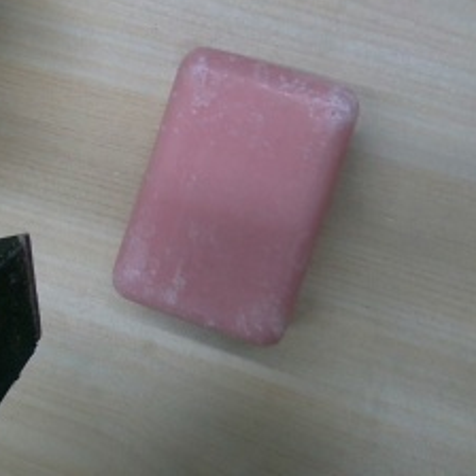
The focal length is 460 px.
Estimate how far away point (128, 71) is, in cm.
16.2
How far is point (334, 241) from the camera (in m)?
0.152
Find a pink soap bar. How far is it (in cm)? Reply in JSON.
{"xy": [260, 120], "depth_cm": 12.6}
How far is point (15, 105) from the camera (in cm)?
16.8
